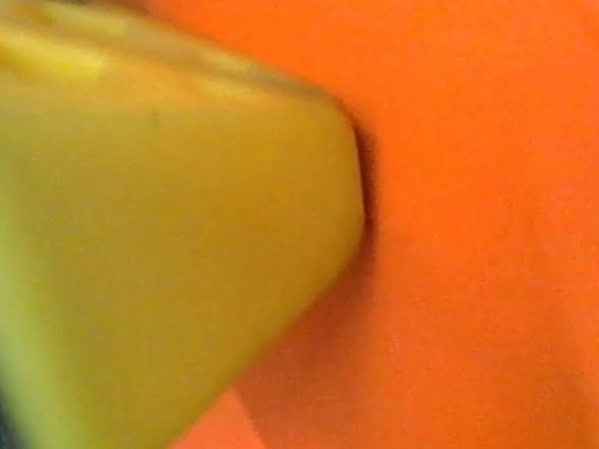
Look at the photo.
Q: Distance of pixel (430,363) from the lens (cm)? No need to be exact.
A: 7 centimeters
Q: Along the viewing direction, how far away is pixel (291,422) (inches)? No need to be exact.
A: 4 inches
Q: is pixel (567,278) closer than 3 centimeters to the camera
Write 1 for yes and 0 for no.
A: 0
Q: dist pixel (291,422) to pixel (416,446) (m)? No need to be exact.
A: 0.02 meters
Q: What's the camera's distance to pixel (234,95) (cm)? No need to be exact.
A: 7 centimeters
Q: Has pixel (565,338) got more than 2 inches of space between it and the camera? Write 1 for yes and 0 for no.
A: 1
